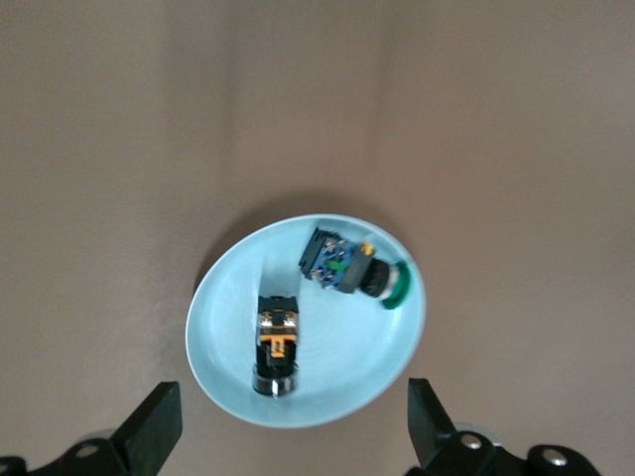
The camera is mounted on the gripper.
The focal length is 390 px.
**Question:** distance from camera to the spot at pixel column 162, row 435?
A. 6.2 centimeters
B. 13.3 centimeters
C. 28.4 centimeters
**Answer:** B

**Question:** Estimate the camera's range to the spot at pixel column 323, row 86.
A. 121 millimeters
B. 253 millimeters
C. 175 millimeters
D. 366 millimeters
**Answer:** B

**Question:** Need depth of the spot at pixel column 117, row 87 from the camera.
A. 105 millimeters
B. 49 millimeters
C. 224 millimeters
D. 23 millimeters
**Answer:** C

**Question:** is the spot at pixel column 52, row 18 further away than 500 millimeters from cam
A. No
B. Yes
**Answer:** A

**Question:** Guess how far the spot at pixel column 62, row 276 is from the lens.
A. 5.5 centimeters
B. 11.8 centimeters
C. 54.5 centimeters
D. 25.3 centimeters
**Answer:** D

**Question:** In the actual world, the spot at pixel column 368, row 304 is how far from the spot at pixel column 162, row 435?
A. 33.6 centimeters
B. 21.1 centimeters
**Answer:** B

